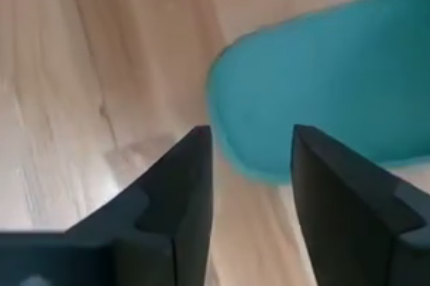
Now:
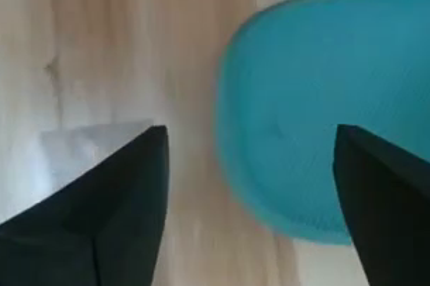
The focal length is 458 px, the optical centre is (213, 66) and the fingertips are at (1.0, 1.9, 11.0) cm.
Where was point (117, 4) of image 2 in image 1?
[136, 59]
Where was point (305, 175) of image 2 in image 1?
[271, 144]
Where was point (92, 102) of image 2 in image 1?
[132, 127]
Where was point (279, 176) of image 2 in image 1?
[256, 148]
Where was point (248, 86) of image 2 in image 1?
[225, 97]
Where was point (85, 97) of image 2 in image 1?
[127, 125]
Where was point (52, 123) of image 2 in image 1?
[110, 145]
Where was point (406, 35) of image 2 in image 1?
[320, 46]
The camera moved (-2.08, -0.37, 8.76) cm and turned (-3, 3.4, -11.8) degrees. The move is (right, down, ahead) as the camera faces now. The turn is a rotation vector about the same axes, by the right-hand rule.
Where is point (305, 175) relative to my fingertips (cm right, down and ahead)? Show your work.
Same point in image 1: (271, 144)
Lens distortion: small
Without the rotation = (271, 144) rotated by (3, -3.4, 11.8) degrees = (229, 127)
Parallax in x = 229 - 305 = -76 px
Pixels from centre = 229 - 213 = 16 px
Depth = (focal length * move right - pixels from centre * move ahead) / parallax = (458 * (-2.08) - 16 * 8.76) / (-76) = (-952.64 - 140.16) / (-76) = -1092.8 / (-76) = 14.4 cm
Right of the camera = (x - centre x) * depth / focal length = (305 - 213) * 14.4 / 458 = 2.9 cm
Down from the camera = (y - centre y) * depth / focal length = (175 - 66) * 14.4 / 458 = 3.4 cm
From the fingertips = (right, down, depth) - fingertips = (2.9, 3.4, 14.4) - (1.0, 1.9, 11.0) = (1.9, 1.5, 3.4) cm
Between the fingers? no
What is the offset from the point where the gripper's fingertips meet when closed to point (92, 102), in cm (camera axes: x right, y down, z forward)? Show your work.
Same point in image 1: (132, 127)
Lens distortion: small
Without the rotation = (132, 127) rotated by (3, -3.4, 11.8) degrees = (96, 83)
Parallax in y = 83 - 102 = -19 px
Pixels from centre = 83 - 66 = 17 px
Depth = (focal length * move down - pixels from centre * move ahead) / parallax = (458 * (-0.37) - 17 * 8.76) / (-19) = (-169.46 - 148.92) / (-19) = -318.38 / (-19) = 16.8 cm
Right of the camera = (x - centre x) * depth / focal length = (92 - 213) * 16.8 / 458 = -4.4 cm
Down from the camera = (y - centre y) * depth / focal length = (102 - 66) * 16.8 / 458 = 1.3 cm
From the fingertips = (right, down, depth) - fingertips = (-4.4, 1.3, 16.8) - (1.0, 1.9, 11.0) = (-5.4, -0.6, 5.8) cm
Between the fingers? no
